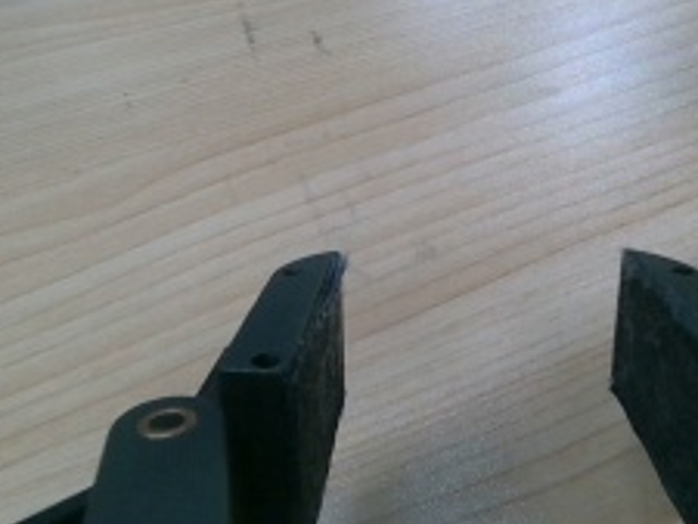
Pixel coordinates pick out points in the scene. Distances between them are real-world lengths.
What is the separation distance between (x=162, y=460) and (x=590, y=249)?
0.383 feet

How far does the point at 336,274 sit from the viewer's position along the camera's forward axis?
0.317 ft

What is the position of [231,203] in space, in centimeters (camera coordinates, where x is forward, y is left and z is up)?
(18.0, 3.0, 1.5)

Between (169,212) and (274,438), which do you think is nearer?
(274,438)

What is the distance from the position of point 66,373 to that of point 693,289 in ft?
0.420

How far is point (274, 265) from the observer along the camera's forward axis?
0.536 feet

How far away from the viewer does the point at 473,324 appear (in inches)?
5.65

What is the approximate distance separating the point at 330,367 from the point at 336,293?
10mm

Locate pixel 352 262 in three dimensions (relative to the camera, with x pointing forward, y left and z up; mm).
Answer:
(161, -1, 0)

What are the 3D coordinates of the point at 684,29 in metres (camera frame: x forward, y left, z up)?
(0.201, -0.105, 0.073)

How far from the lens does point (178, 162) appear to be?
0.194 metres

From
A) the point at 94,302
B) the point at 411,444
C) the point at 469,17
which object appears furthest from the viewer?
the point at 469,17

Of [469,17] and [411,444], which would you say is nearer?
[411,444]

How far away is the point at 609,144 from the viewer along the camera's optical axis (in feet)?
0.568

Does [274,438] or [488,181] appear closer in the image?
[274,438]

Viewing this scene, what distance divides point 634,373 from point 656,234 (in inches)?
2.66

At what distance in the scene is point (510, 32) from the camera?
8.39 inches

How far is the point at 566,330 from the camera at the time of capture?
139mm

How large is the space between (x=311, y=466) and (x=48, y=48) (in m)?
0.219

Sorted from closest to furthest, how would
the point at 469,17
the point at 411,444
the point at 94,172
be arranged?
the point at 411,444, the point at 94,172, the point at 469,17

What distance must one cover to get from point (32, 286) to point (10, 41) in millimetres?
125

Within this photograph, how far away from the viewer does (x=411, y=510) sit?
12.0 centimetres

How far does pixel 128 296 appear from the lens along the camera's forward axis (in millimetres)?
164
